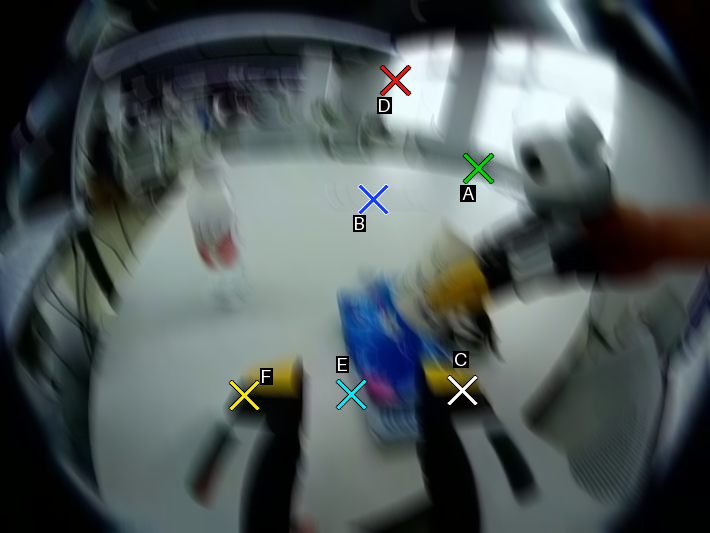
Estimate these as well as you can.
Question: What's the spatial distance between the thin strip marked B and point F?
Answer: 59.9 centimeters

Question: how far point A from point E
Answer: 284.1 centimeters

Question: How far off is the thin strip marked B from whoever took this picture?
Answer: 61.9 centimeters

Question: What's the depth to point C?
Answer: 7.5 centimeters

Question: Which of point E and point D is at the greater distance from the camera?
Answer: point D

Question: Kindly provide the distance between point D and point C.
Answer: 506.5 centimeters

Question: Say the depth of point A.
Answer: 234.0 centimeters

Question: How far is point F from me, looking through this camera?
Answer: 7.0 centimeters

